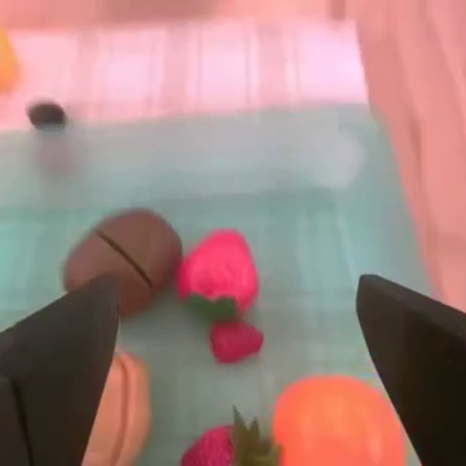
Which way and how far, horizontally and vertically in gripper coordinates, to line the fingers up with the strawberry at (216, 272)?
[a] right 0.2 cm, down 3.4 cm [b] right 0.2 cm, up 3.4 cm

a

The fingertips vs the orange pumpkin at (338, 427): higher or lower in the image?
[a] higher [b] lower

a

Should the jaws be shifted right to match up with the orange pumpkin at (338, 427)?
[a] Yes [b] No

a

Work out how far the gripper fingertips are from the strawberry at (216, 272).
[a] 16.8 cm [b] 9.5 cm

b

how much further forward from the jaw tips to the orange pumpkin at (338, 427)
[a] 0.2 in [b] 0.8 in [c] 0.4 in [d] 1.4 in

d

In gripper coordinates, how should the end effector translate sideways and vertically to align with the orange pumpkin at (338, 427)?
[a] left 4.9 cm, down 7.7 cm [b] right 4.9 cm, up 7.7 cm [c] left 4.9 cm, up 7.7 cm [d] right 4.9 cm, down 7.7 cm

d

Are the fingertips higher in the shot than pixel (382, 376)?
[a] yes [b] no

a

